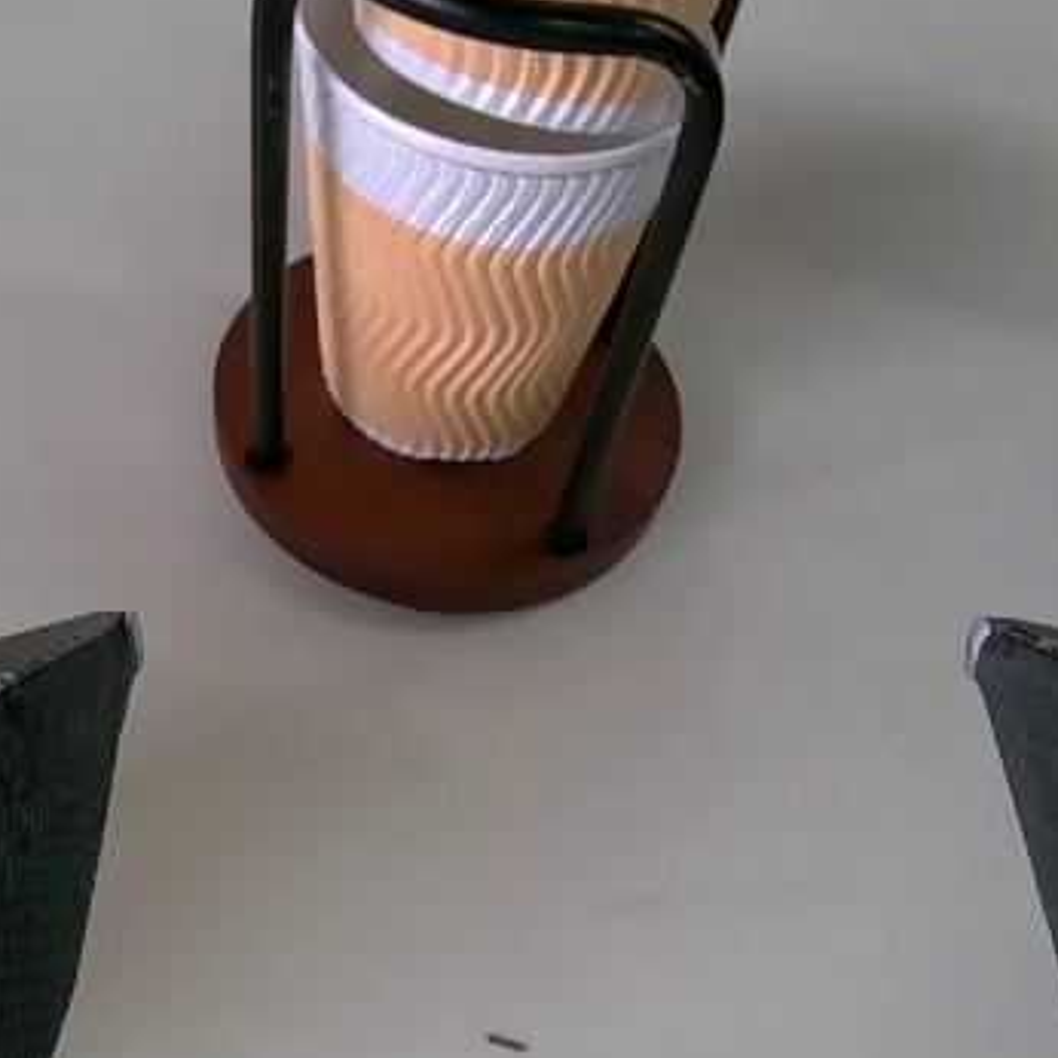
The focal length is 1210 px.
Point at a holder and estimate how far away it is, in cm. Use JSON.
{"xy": [423, 533], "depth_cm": 23.8}
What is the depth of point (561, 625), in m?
0.24
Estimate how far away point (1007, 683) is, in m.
0.10
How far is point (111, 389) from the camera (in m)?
0.26
